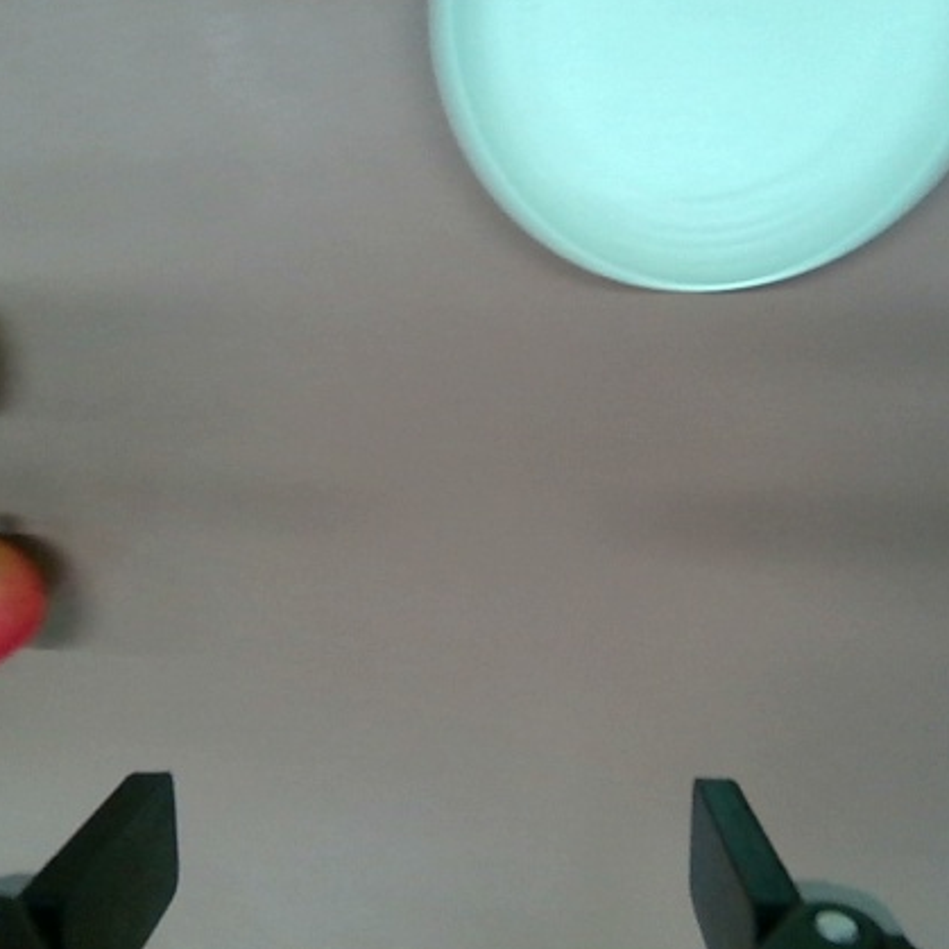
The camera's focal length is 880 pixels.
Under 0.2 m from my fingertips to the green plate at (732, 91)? no
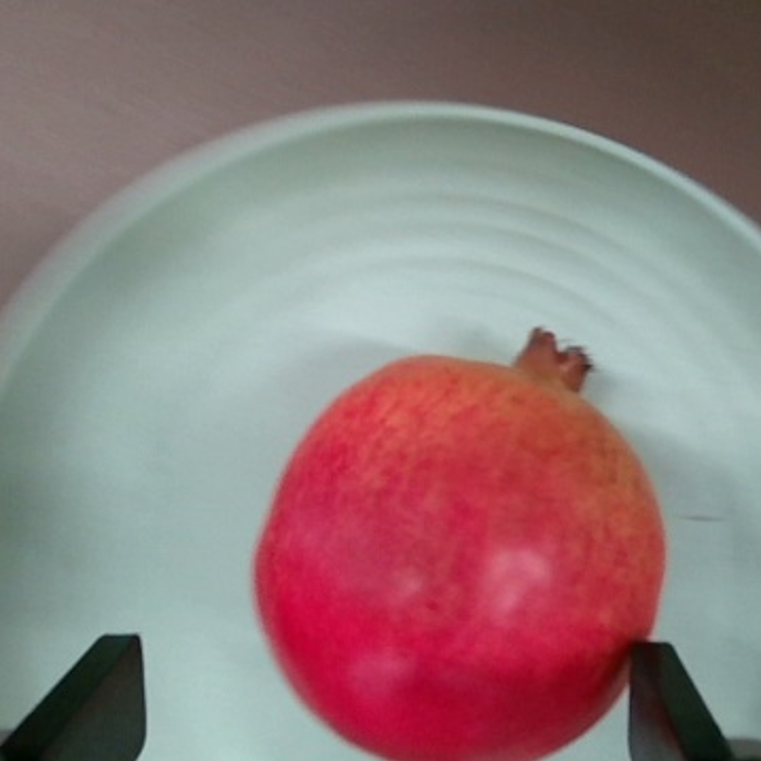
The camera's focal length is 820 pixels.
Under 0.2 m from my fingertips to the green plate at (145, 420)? yes
